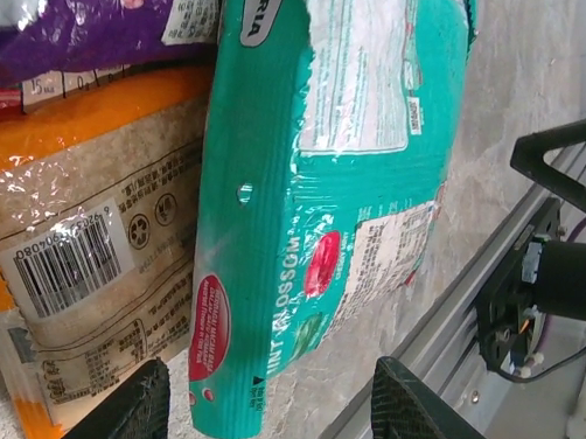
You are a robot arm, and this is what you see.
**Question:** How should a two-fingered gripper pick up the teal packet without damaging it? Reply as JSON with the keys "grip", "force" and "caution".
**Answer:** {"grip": "pinch across the narrow side of the packet", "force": "gentle but firm", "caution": "avoid squeezing hard enough to crush the contents or burst the wrapper"}

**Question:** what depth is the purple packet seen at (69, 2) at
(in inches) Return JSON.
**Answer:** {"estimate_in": 2.5}

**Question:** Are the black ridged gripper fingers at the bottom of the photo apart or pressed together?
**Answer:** Apart

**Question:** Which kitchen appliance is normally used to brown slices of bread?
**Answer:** A toaster

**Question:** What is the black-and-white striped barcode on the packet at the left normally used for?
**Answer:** It is scanned to identify the product, such as at a shop checkout.

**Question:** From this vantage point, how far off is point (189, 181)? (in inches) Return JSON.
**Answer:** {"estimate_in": 4.5}

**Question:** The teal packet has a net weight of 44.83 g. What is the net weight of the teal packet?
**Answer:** 44.83 g

